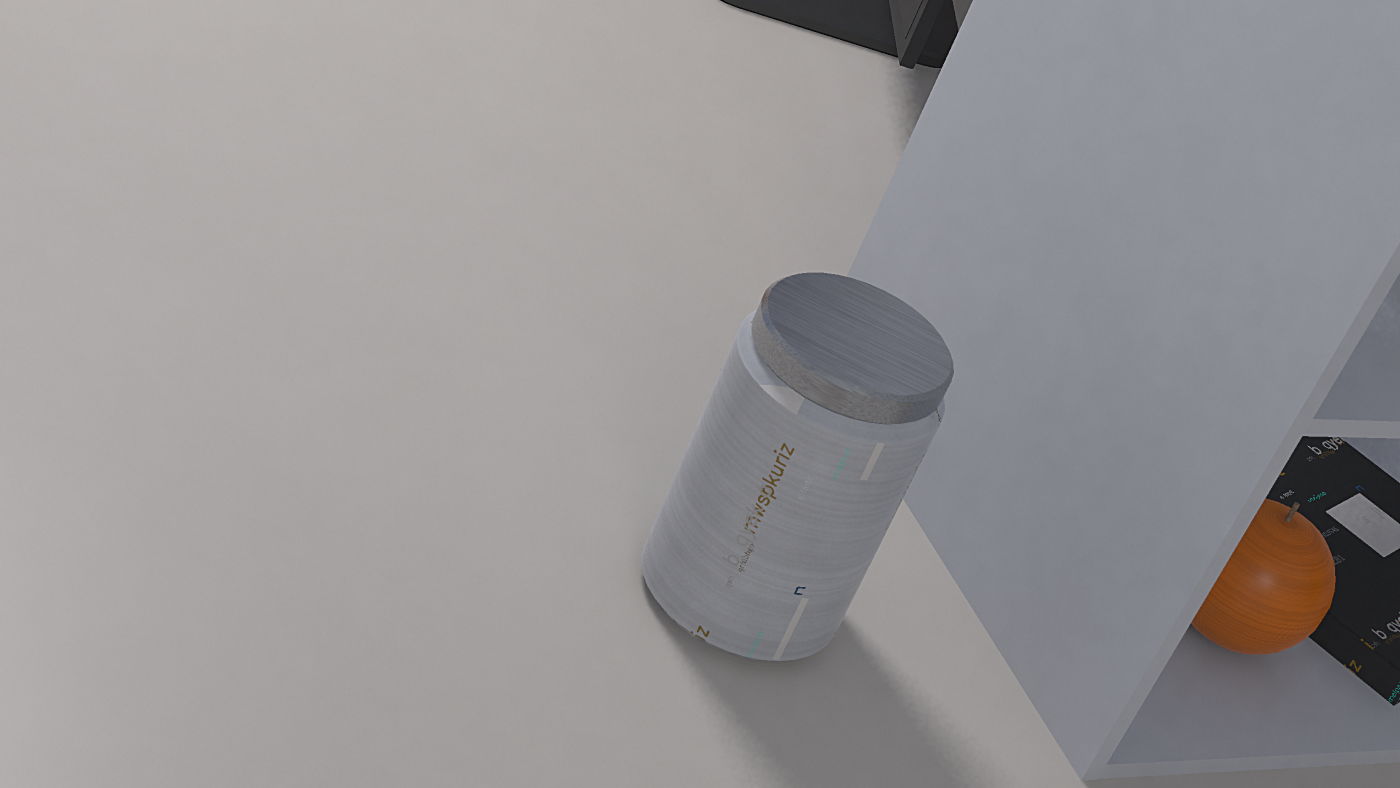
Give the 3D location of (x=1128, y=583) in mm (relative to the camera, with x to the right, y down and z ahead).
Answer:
(176, 78, 1109)

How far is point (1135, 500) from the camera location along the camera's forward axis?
1107mm

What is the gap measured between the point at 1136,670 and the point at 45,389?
46.1cm

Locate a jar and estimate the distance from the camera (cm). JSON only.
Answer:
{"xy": [797, 466], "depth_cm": 105.8}

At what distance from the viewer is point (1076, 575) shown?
1.139 metres

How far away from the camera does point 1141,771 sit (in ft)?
3.762

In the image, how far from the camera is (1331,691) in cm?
123.4

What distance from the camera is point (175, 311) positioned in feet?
3.856

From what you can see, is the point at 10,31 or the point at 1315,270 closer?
the point at 1315,270

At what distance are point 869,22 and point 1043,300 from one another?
1.645ft

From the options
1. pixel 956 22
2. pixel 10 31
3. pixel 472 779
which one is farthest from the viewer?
pixel 956 22

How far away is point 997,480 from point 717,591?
160 millimetres

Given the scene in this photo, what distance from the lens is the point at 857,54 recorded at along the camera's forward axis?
1611 millimetres

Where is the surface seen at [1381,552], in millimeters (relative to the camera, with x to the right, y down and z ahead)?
(332, 77, 1312)

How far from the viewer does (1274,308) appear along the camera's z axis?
1.037m

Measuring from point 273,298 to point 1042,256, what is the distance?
0.342m

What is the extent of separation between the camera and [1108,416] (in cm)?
112.3

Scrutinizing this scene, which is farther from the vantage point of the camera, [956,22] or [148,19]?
[956,22]
